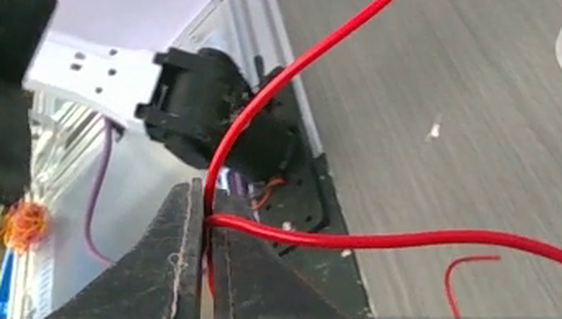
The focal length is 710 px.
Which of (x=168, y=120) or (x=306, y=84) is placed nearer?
(x=168, y=120)

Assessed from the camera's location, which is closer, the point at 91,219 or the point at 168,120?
the point at 168,120

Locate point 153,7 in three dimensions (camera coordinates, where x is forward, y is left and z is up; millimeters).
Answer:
(891, 165, 195)

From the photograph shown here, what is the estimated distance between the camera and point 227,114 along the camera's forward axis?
0.57 metres

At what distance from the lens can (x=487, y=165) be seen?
0.50m

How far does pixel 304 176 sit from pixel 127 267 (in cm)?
52.5

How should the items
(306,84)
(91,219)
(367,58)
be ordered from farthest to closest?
1. (91,219)
2. (306,84)
3. (367,58)

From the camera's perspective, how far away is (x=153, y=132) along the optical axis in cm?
57.2

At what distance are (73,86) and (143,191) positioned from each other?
0.31 meters

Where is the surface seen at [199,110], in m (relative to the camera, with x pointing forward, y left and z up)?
(0.555, 0.065, 0.038)

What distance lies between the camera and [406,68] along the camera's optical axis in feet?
1.95

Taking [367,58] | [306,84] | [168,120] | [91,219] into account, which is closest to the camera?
[168,120]

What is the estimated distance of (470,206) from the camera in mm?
494

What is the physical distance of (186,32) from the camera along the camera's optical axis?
922 mm

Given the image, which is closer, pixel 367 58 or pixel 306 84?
pixel 367 58

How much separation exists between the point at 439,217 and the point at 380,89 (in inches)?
5.54

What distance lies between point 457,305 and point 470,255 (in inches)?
1.29

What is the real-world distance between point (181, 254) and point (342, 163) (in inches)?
20.00

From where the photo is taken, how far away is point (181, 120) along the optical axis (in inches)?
21.71

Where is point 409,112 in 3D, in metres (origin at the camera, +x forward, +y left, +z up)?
(0.569, -0.100, 0.038)

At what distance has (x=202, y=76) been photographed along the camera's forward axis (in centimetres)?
56.2

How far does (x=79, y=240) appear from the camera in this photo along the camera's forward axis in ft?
3.01

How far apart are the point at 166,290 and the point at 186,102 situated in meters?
0.48
